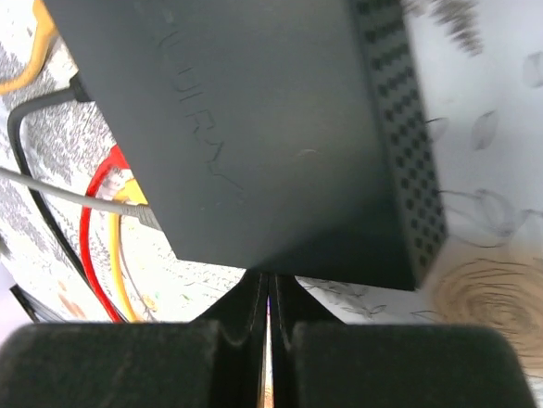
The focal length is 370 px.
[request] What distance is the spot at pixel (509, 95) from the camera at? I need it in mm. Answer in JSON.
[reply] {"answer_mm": 75}
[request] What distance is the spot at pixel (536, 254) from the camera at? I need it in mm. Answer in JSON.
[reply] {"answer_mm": 88}
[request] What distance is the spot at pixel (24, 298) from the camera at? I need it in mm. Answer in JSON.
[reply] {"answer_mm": 675}
